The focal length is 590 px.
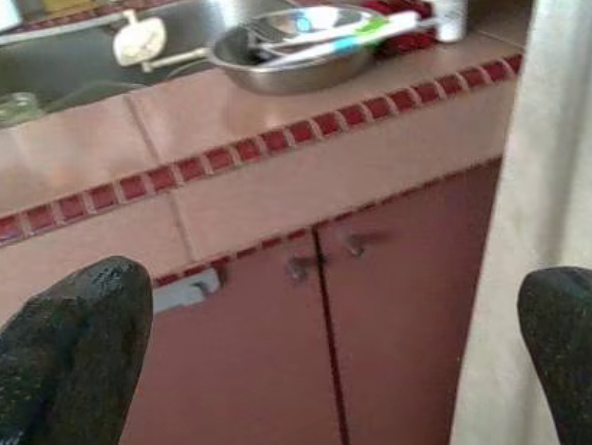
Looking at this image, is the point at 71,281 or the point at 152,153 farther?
the point at 152,153

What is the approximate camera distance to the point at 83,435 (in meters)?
0.069

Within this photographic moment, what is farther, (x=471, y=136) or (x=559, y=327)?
(x=471, y=136)

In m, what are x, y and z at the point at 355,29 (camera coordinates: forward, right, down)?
(0.421, 0.042, -0.136)

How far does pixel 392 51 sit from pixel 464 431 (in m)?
0.399

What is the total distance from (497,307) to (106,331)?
0.482 meters

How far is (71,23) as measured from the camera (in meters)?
0.705

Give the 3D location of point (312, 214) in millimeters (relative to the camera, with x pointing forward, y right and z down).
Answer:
(415, 11, -5)

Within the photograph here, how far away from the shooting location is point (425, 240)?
0.533 m

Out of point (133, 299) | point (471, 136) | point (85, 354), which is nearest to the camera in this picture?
point (85, 354)

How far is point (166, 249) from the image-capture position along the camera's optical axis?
385 mm

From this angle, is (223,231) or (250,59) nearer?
(223,231)

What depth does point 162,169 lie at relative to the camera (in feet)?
1.190

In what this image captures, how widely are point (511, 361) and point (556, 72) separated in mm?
271

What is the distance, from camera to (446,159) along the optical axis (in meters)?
0.439

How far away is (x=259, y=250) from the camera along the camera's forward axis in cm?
47.3

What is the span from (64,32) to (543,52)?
55.2 cm

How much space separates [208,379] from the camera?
525mm

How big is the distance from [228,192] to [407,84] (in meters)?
0.143

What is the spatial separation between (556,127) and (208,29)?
48.2 centimetres

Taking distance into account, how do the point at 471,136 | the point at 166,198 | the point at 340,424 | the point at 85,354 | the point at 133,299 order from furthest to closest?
the point at 340,424 → the point at 471,136 → the point at 166,198 → the point at 133,299 → the point at 85,354

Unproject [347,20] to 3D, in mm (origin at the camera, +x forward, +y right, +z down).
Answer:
(439, 38, -149)

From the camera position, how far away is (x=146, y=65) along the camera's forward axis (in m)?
0.744
